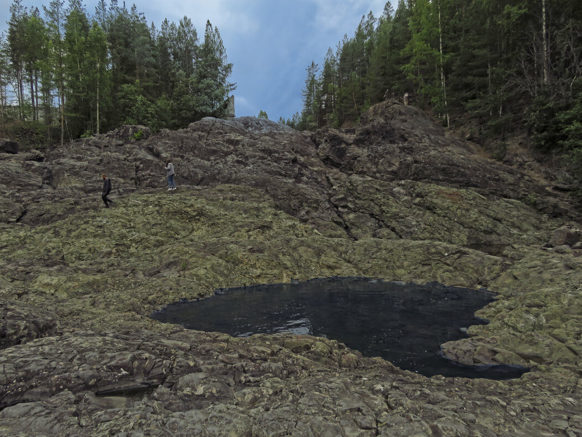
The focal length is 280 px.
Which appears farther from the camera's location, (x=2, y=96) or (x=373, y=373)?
(x=2, y=96)

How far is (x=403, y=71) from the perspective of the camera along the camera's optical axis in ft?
169

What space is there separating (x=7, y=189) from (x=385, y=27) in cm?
8164

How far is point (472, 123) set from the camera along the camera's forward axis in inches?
1615

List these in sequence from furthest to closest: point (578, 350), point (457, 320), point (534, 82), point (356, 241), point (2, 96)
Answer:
point (2, 96) > point (534, 82) > point (356, 241) > point (457, 320) > point (578, 350)

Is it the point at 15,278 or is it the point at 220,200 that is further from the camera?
the point at 220,200

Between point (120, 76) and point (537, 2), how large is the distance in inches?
2426

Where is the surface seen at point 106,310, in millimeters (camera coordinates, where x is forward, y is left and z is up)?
(13391, 8792, -4398)

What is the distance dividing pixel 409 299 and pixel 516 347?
638 centimetres

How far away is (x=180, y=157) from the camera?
35008 millimetres

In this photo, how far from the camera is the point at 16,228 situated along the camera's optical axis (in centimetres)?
2138

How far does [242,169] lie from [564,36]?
3794 centimetres

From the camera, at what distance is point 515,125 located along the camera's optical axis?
35.1m

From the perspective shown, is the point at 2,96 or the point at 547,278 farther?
the point at 2,96

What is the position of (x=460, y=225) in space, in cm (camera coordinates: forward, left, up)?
(2736, -1659, -66)

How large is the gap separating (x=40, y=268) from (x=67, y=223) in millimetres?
6538

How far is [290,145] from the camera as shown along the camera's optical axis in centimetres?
4175

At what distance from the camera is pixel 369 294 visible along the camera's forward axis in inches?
678

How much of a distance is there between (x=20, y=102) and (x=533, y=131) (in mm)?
83618

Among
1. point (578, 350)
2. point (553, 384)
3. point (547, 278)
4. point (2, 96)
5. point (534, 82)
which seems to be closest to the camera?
point (553, 384)

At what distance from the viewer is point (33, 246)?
63.7 ft

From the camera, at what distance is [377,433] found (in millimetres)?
5013

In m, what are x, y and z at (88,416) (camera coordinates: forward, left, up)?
(5.02, 3.62, -3.54)
